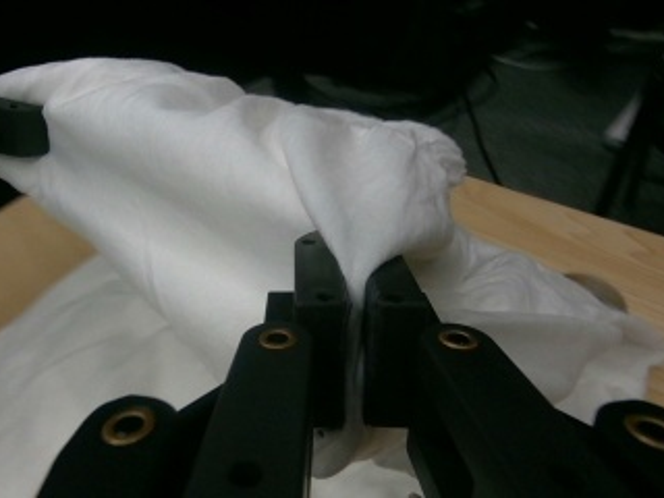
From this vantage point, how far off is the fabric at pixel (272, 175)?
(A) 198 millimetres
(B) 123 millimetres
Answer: B
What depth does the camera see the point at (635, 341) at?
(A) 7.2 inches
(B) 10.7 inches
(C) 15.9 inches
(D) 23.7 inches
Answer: B
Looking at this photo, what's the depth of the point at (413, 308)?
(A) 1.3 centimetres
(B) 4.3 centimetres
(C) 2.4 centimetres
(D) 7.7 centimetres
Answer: D
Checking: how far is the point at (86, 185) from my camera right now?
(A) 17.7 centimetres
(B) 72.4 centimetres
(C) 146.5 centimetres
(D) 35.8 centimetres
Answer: A
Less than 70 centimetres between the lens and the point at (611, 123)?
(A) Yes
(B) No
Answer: B
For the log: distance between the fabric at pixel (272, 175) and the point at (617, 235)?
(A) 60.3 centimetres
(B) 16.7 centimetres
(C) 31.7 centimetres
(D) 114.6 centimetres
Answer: C
